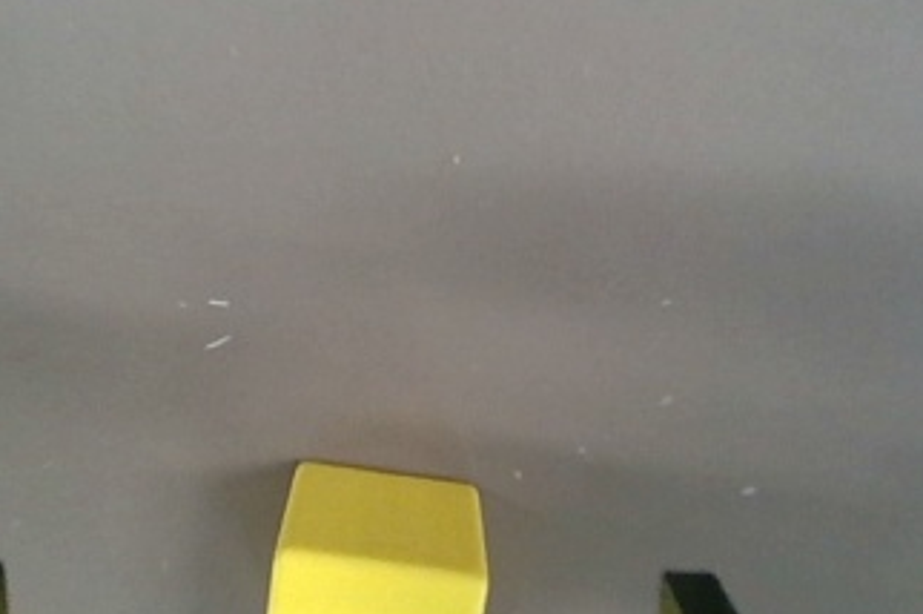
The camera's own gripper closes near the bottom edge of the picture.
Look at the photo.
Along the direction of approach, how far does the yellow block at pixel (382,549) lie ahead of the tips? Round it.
Roughly 4 inches

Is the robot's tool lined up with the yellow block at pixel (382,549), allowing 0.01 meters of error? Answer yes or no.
No

